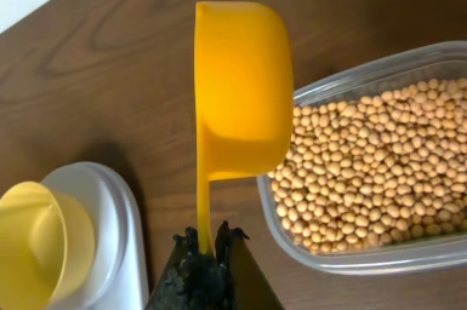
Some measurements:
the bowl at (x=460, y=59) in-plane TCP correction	right by 14.7 cm, then up by 1.4 cm
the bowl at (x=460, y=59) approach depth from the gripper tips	14.6 cm
